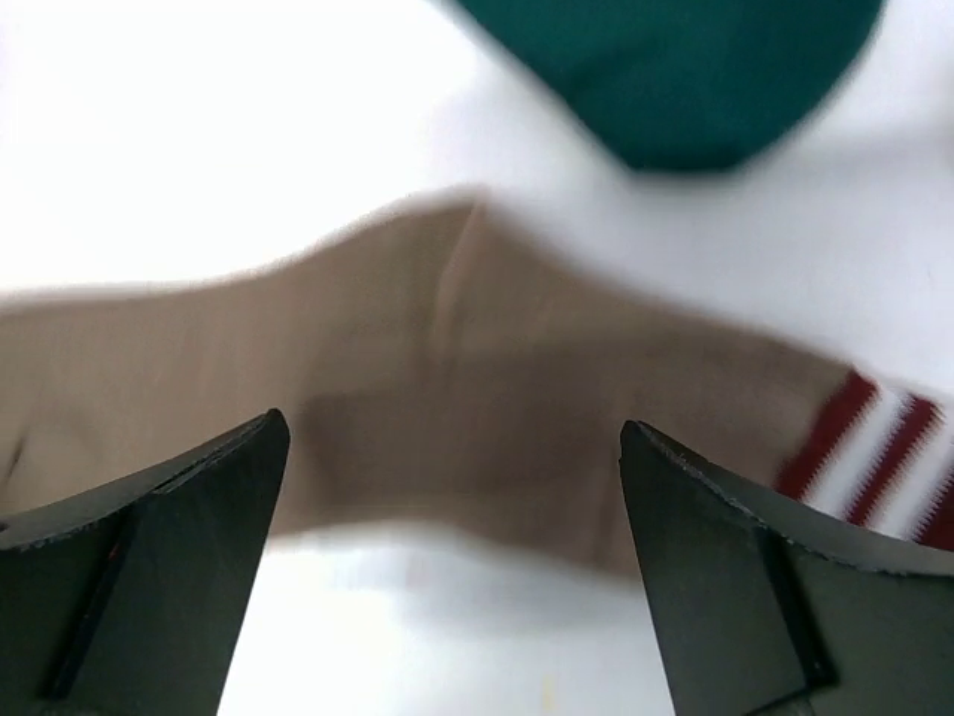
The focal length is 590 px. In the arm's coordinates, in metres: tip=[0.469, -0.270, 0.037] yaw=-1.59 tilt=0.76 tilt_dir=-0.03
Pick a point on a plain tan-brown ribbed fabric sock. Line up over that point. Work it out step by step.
Plain tan-brown ribbed fabric sock: pixel (455, 381)
Going straight down, the gripper lands at: (453, 421)
Gap right in the picture ≈ 0.001 m
Gap up in the picture ≈ 0.011 m
Picture right, in the arm's axes = (cos(yaw), sin(yaw)) = (cos(-1.59), sin(-1.59)) = (-0.019, -1.000)
Picture up, in the arm's axes = (-sin(yaw), cos(yaw)) = (1.000, -0.019)
Move = gap right × picture right + gap up × picture up = 0.001 × (-0.019, -1.000) + 0.011 × (1.000, -0.019) = (0.011, -0.001) m
Goal = tip + move = (0.469, -0.270) + (0.011, -0.001) = (0.480, -0.271) m
Distance to move = √(0.011² + (-0.001)²) = 0.011 m
Lined up to begin with (within 0.02 m)? 0.011 < 0.02, so yes
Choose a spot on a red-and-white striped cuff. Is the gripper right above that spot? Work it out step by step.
Red-and-white striped cuff: pixel (872, 466)
Going straight down, the gripper lands at: (453, 421)
Gap right in the picture ≈ 0.117 m
Gap up in the picture ≈ -0.012 m
Picture right, in the arm's axes = (cos(yaw), sin(yaw)) = (cos(-1.59), sin(-1.59)) = (-0.019, -1.000)
Picture up, in the arm's axes = (-sin(yaw), cos(yaw)) = (1.000, -0.019)
Move = gap right × picture right + gap up × picture up = 0.117 × (-0.019, -1.000) + (-0.012) × (1.000, -0.019) = (-0.014, -0.117) m
Goal = tip + move = (0.469, -0.270) + (-0.014, -0.117) = (0.455, -0.387) m
Distance to move = √((-0.014)² + (-0.117)²) = 0.118 m
Lined up (within 0.02 m)? 0.118 ≥ 0.02, so no
